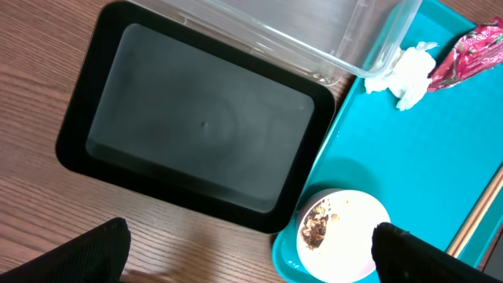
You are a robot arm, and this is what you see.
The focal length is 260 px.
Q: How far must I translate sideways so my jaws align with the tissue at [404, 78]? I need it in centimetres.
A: Right by 18.7cm
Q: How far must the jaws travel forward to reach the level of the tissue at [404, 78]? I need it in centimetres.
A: Roughly 24.6cm
